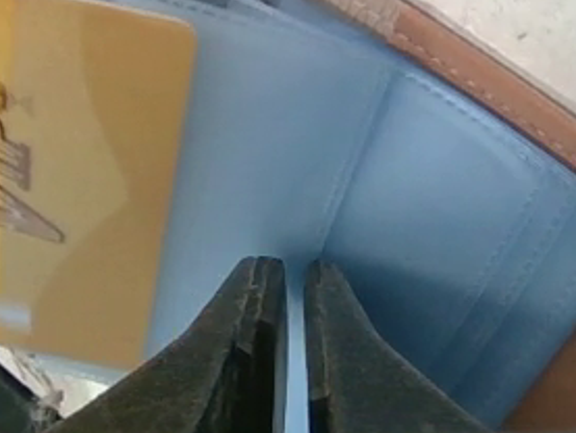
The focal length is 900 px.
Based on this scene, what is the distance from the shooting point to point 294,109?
13.3cm

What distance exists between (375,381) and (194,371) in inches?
0.76

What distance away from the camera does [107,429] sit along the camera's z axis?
0.08 metres

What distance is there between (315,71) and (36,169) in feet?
0.15

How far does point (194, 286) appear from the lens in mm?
154

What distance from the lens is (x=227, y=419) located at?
93 mm

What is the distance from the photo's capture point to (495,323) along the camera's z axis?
13.3cm

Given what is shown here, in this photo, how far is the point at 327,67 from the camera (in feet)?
0.42

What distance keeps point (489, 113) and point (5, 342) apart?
0.10 m

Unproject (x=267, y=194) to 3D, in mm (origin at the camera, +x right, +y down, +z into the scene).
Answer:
(-3, -4, 142)

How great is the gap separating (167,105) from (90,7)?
0.059ft

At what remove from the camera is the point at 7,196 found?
0.15 m

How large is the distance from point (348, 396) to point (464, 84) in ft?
0.18

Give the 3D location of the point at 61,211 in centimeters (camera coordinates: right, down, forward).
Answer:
(-3.6, -0.1, 14.6)

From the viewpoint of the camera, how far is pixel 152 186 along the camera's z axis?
14.2 cm

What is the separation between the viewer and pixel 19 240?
152 millimetres

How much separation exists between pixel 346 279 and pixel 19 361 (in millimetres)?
125

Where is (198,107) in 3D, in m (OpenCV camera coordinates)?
(-0.013, -0.016, 0.132)
